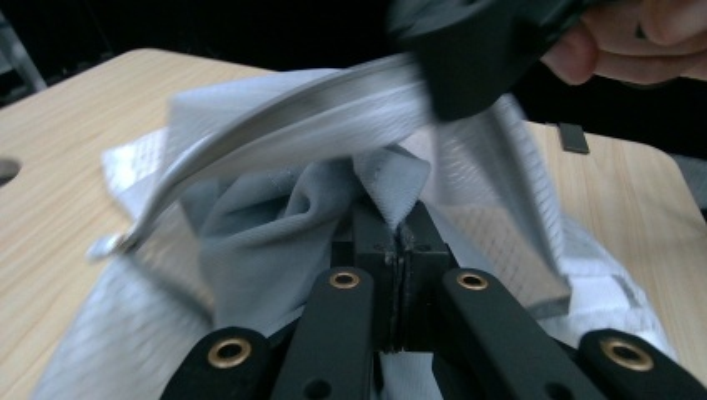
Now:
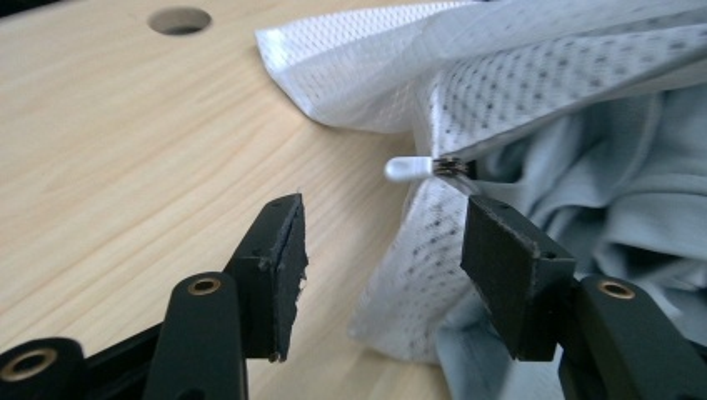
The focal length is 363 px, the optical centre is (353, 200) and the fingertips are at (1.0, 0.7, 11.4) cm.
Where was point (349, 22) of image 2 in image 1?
[185, 131]
